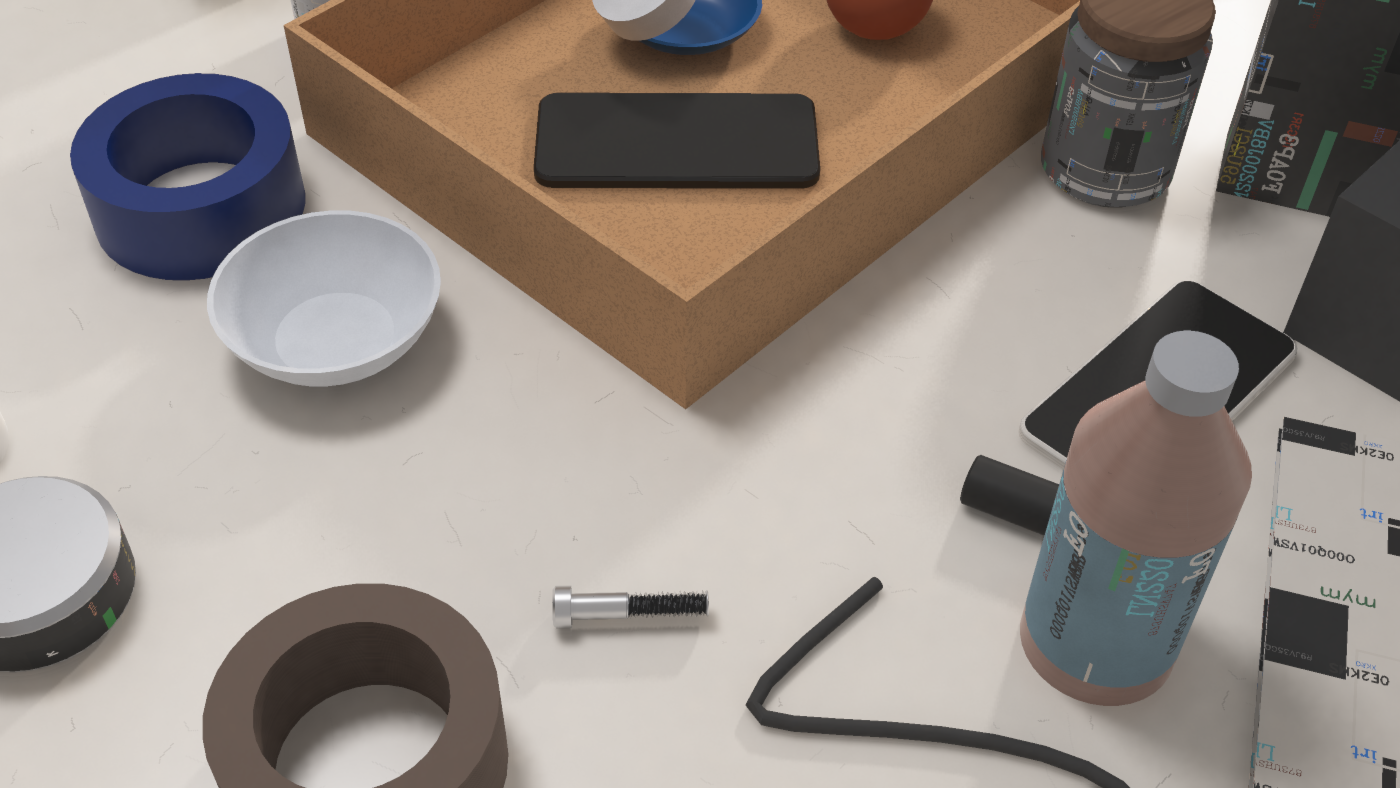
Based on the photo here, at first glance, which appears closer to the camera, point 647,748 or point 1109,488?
point 1109,488

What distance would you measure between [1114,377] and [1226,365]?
0.748 feet

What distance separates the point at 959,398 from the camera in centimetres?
81.1

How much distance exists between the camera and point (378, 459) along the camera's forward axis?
780mm

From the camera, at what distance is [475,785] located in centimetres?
62.8

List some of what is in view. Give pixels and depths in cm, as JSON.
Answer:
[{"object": "bolt", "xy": [621, 605], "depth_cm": 71.0}, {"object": "phone", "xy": [676, 140], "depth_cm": 92.1}]

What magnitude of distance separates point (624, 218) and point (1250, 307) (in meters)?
0.334

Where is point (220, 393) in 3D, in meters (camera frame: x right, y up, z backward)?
(-0.236, 0.000, -0.806)

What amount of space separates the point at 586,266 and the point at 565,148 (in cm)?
14.4

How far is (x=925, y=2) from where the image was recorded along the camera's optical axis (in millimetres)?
966

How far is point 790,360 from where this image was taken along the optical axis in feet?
2.710

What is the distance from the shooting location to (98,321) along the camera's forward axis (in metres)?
0.837

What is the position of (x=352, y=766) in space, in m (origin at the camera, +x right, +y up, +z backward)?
(-0.143, -0.153, -0.672)

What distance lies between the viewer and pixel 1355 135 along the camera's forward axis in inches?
33.87

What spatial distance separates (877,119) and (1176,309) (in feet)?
0.695

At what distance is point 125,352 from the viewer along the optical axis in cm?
82.3

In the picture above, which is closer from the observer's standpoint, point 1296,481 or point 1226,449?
point 1226,449

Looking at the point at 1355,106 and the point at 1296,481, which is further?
the point at 1355,106
